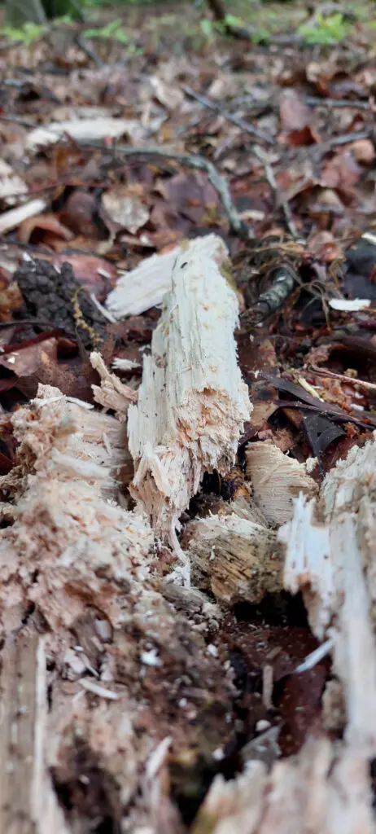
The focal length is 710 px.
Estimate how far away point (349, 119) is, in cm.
66.5
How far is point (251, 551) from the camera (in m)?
0.304
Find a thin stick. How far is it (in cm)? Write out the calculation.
Position in the image: (191, 164)
Edges: (88, 140), (251, 232)
Size in pixels = √((251 - 88)² + (232 - 140)²) = 187 px
Physical size ≈ 14.7 cm
Depth = focal length × physical size / size in pixels = 710 × 14.7 / 187 = 55.8 cm
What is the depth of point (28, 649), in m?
0.280
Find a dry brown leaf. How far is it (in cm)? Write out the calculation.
Position in the image: (41, 228)
Edges: (19, 229), (68, 229)
Size in pixels = 68 - 19 = 49 px
Physical size ≈ 3.8 cm
Depth = focal length × physical size / size in pixels = 710 × 3.8 / 49 = 55.1 cm
